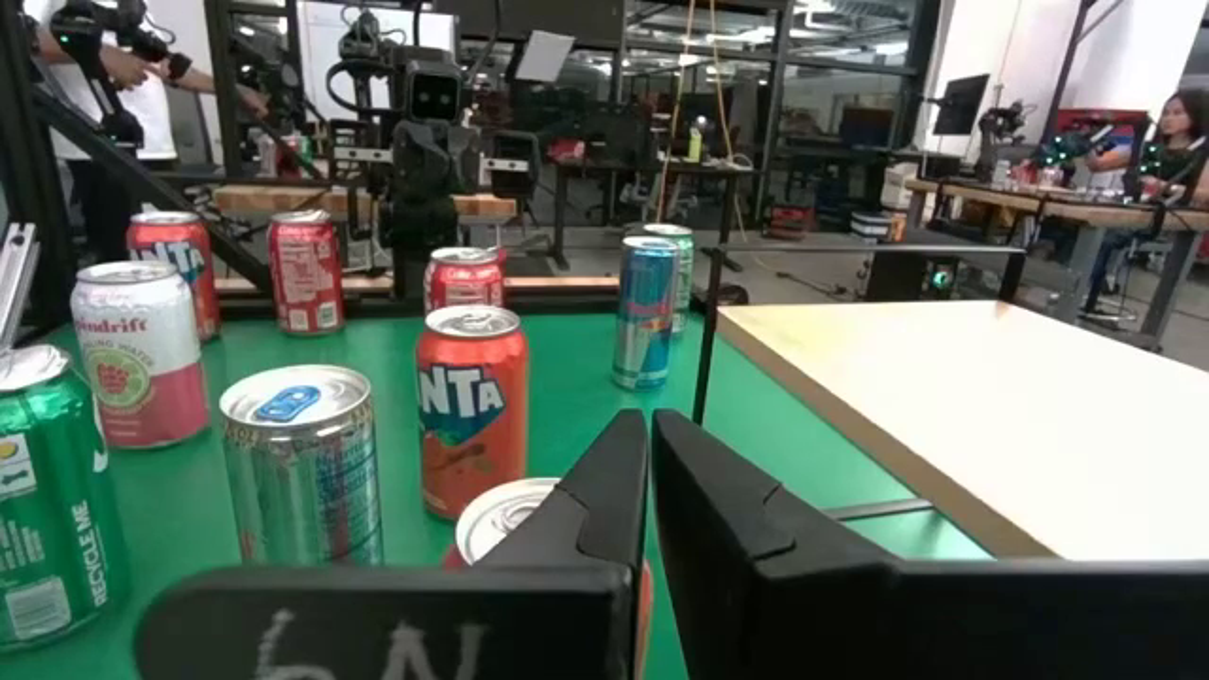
Q: If a tool sweeps the blue can seen at x=652, y=254 rightward in the camera image, does the blue can seen at x=652, y=254 get closer to the red can seen at x=305, y=246?
(A) no
(B) yes
A: A
Q: Shove the red can seen at x=305, y=246 away from the blue can seen at x=652, y=254: does it go left or right in this picture?
(A) left
(B) right
A: A
